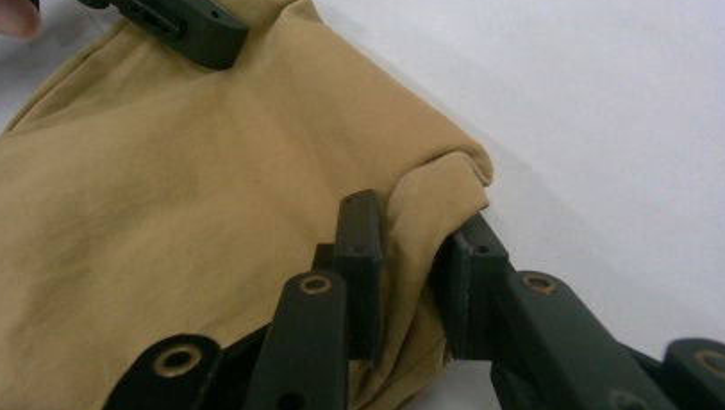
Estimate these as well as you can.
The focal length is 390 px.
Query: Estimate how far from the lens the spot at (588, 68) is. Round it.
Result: Maybe 13 centimeters.
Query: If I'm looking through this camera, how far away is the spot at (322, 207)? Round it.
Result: Maybe 11 centimeters.
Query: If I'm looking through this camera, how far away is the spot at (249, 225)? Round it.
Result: The spot at (249, 225) sits about 11 centimeters away.
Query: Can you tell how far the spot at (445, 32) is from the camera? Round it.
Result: About 15 centimeters from the camera.
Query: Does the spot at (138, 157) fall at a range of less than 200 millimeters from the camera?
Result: Yes.
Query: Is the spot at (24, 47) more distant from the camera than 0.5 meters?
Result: No.
